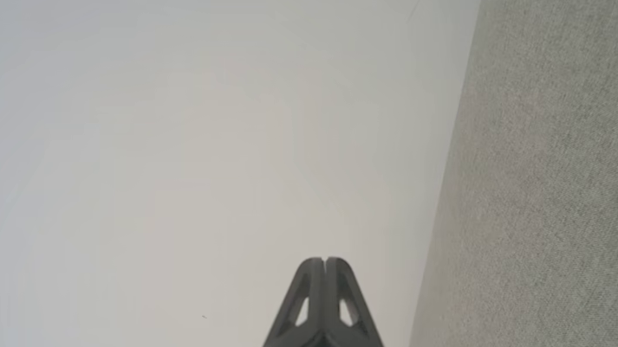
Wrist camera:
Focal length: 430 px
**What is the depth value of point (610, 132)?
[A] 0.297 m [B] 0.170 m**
[B]

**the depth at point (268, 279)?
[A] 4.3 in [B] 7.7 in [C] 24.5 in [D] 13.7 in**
[C]

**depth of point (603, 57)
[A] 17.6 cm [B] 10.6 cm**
[A]

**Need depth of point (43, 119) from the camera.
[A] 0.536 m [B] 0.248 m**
[A]

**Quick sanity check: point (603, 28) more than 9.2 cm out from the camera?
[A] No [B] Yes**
[B]

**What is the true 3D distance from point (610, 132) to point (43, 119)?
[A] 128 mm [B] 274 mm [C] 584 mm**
[C]

